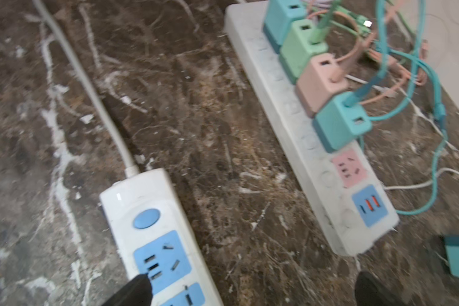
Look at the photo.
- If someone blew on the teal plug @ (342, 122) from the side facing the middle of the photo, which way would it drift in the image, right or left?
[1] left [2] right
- 2
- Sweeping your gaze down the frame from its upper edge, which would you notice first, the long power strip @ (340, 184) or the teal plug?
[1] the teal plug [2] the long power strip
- 1
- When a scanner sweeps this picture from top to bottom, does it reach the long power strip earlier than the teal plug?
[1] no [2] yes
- 1
